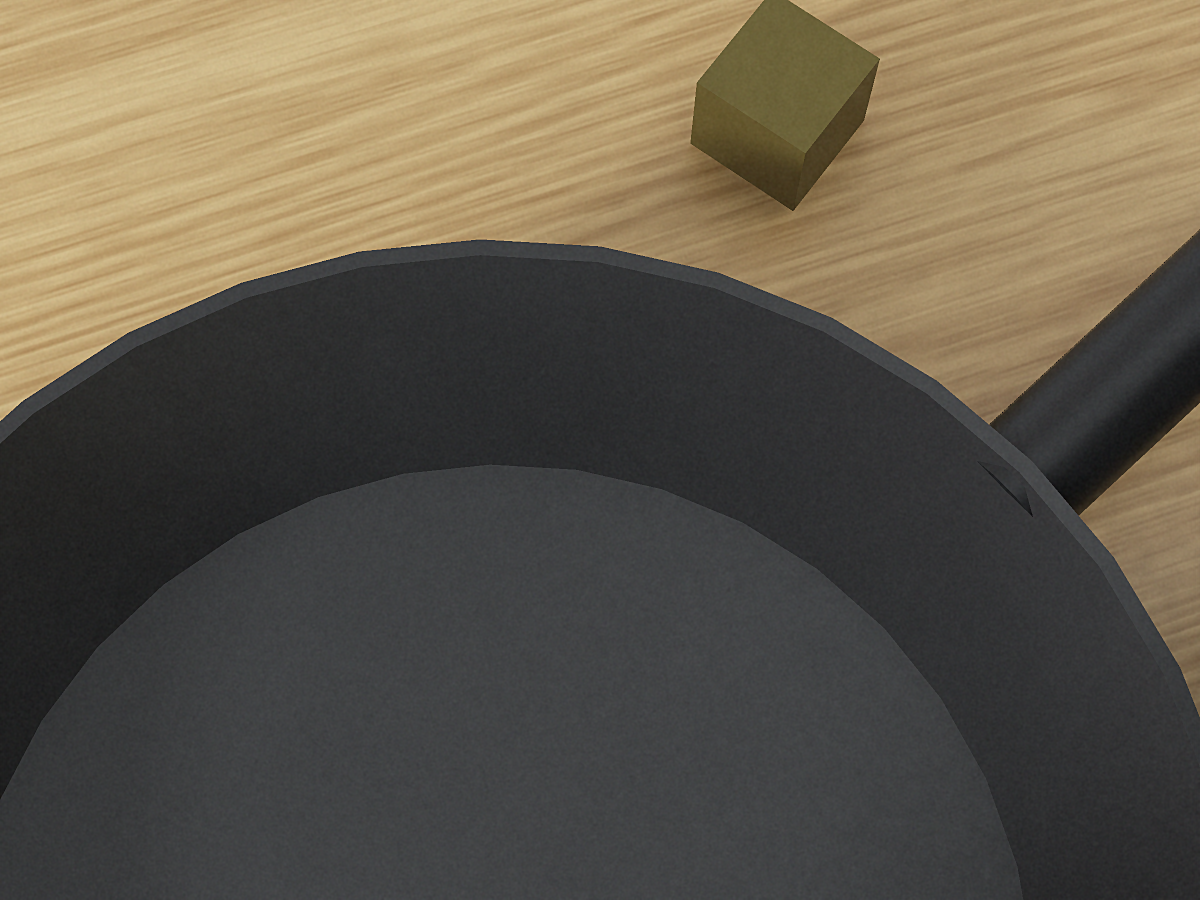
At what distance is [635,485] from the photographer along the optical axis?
41.8 centimetres

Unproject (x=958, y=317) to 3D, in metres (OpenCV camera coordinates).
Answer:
(0.069, -0.026, 0.435)

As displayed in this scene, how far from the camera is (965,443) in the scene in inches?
14.99

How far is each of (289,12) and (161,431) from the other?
10.6 cm

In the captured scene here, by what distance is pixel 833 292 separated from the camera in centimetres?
43.6

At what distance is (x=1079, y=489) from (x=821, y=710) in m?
0.06

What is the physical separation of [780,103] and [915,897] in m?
0.15

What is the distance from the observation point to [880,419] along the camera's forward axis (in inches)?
15.30

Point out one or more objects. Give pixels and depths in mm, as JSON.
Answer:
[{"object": "cube", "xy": [782, 100], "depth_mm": 422}]

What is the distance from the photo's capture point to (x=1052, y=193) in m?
0.44

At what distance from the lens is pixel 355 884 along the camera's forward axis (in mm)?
393

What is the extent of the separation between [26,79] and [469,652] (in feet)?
0.49

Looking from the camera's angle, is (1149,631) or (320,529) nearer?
(1149,631)

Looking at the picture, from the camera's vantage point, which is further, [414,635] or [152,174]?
[152,174]

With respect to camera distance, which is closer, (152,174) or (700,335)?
(700,335)

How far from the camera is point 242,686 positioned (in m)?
0.41

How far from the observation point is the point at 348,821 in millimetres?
397

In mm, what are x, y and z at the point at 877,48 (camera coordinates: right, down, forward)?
(56, -81, 454)
